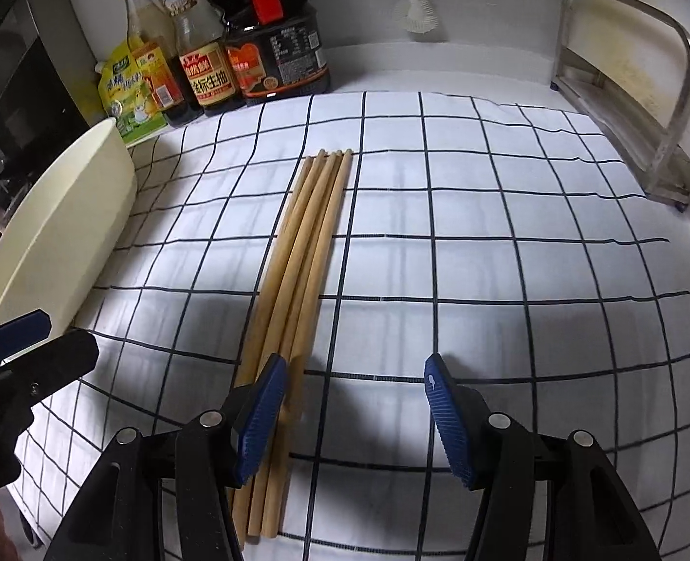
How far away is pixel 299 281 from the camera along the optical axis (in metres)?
0.156

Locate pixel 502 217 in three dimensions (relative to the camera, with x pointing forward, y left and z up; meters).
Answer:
(0.157, -0.093, 0.038)

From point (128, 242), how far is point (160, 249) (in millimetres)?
53

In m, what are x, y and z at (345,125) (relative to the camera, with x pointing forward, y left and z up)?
(0.218, 0.001, 0.125)

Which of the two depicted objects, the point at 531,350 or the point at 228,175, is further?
the point at 228,175

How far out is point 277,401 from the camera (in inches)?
4.14

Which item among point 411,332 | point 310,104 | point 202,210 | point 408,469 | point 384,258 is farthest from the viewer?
point 310,104

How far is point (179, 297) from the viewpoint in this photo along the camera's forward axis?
168 millimetres

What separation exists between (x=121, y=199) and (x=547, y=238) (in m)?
0.322

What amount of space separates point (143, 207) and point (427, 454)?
297mm

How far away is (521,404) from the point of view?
106 mm

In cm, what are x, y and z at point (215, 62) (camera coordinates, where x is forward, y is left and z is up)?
(24.7, 14.6, 24.7)

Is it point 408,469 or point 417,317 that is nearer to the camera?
point 408,469

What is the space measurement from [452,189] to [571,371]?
12.7 cm

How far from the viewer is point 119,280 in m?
0.189

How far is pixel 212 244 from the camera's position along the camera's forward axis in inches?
7.29

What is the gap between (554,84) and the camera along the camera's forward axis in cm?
25.2

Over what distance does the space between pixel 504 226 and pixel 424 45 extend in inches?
10.90

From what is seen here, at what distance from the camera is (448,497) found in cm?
9.3

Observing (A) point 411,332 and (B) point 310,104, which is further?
(B) point 310,104

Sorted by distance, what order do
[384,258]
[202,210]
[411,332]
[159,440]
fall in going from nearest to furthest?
[159,440] → [411,332] → [384,258] → [202,210]

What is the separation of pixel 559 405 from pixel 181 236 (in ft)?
0.830

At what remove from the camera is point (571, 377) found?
0.105 m
